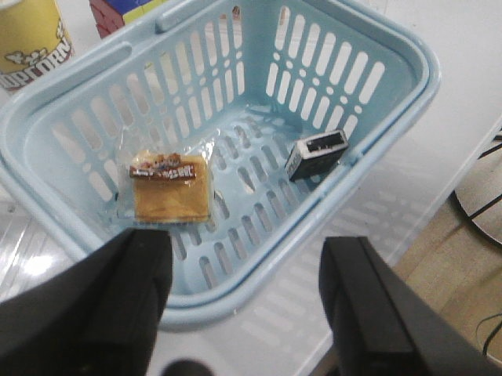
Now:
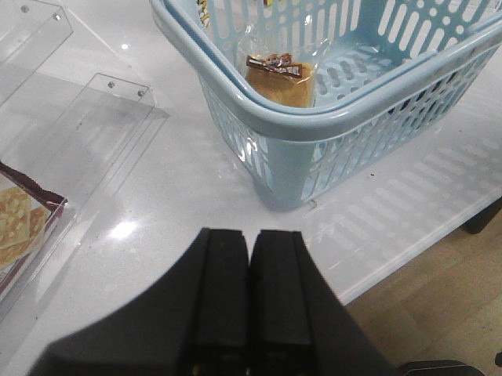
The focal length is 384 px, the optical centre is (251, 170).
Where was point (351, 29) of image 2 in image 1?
[239, 93]
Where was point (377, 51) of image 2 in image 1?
[269, 111]
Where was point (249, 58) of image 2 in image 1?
[132, 170]
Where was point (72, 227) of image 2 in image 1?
out of view
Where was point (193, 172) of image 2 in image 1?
hidden
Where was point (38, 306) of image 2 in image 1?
out of view
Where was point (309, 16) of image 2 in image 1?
[192, 98]
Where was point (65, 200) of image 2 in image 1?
out of view
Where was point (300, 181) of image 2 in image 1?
hidden
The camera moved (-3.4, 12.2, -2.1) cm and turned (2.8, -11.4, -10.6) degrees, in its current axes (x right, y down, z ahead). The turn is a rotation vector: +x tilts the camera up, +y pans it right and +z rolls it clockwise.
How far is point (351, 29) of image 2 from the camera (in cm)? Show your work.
Match in image 1: (239, 93)
Lens distortion: small
With the camera's turn undone = (239, 93) rotated by (-2.8, 11.4, 10.6) degrees = (328, 117)
Parallax in y = 117 - 29 = 88 px
Pixels from centre = 117 - 170 = -53 px
Depth = (focal length * move down - pixels from centre * move ahead) / parallax = (384 * 12.2 - (-53) * (-2.1)) / 88 = (4684.8 - 111.3) / 88 = 4573.5 / 88 = 52.0 cm
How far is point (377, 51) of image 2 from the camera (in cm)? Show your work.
Match in image 1: (269, 111)
Lens distortion: small
With the camera's turn undone = (269, 111) rotated by (-2.8, 11.4, 10.6) degrees = (356, 140)
Parallax in y = 140 - 51 = 89 px
Pixels from centre = 140 - 170 = -30 px
Depth = (focal length * move down - pixels from centre * move ahead) / parallax = (384 * 12.2 - (-30) * (-2.1)) / 89 = (4684.8 - 63) / 89 = 4621.8 / 89 = 51.9 cm
